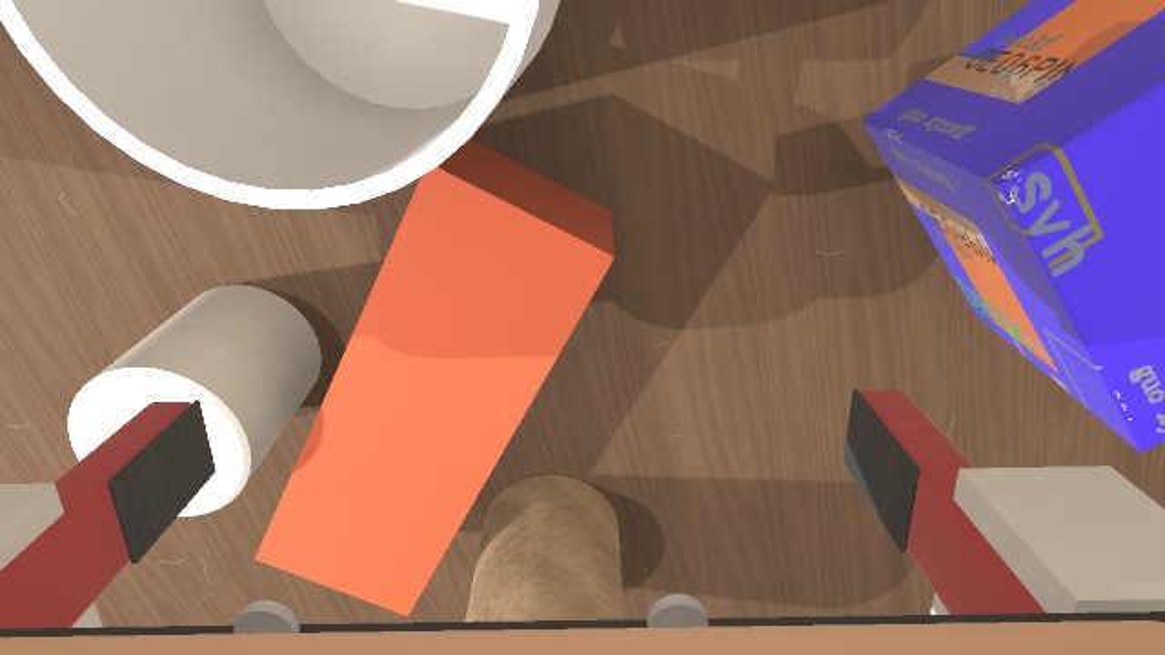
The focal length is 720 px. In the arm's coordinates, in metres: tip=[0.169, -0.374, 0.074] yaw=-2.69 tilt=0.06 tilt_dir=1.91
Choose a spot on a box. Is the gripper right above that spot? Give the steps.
Box: pixel (1053, 193)
Spot straight below the gripper: (546, 286)
Error right in the image: about 0.092 m
Error up in the image: about 0.030 m
Image right, in the arm's axes = (cos(yaw), sin(yaw)) = (cos(-2.69), sin(-2.69)) = (-0.900, -0.436)
Image up, in the arm's axes = (-sin(yaw), cos(yaw)) = (0.436, -0.900)
Move = error right * image right + error up * image up = 0.092 * (-0.900, -0.436) + 0.030 * (0.436, -0.900) = (-0.070, -0.067) m
Target = tip + move = (0.169, -0.374) + (-0.070, -0.067) = (0.099, -0.441) m
Distance to move = sqrt((-0.070)^2 + (-0.067)^2) = 0.097 m
Lined up (within 0.02 m)? 0.097 >= 0.02, so no
